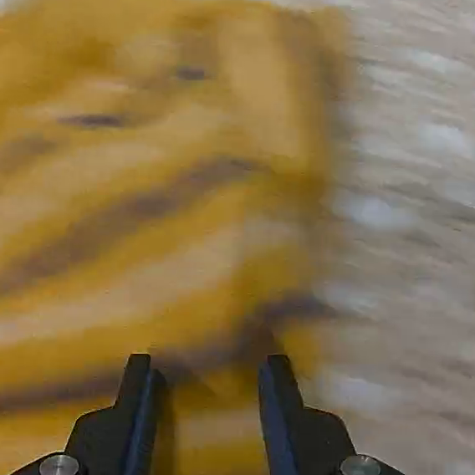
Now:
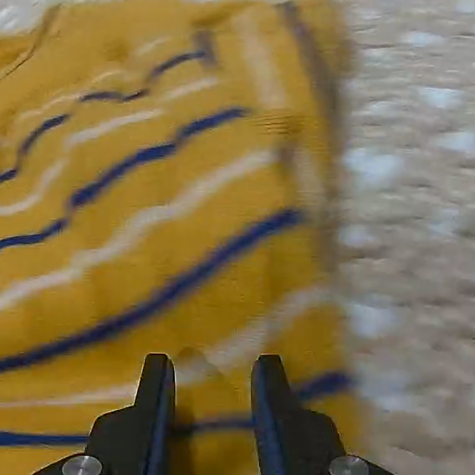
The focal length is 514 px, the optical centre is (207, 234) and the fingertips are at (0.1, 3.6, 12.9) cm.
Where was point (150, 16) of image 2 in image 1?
[143, 10]
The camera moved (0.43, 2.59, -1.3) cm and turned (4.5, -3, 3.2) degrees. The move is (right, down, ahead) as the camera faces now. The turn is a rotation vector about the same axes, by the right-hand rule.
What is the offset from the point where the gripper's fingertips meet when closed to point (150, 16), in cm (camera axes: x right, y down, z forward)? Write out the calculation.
In image 1: (143, 10)
Lens distortion: significant, but it mostly cancels in the depth
Without the rotation = (143, 10) rotated by (-4.5, 3, -3.2) degrees = (161, 61)
Disparity in y = 61 - 16 = 45 px
Pixels from centre = 61 - 234 = -173 px
Depth = (focal length · move down - pixels from centre · move ahead) / disparity = (514 · 2.59 - (-173) · (-1.3)) / 45 = (1331.26 - 224.9) / 45 = 1106.36 / 45 = 24.6 cm
Right of the camera ≈ -2.9 cm
Down from the camera ≈ -11.2 cm
Offset = (right, down, depth) - fingertips = (-2.9, -11.2, 24.6) - (0.1, 3.6, 12.9) = (-3.0, -14.8, 11.7) cm
If I closed now, would that point be between the fingertips? no
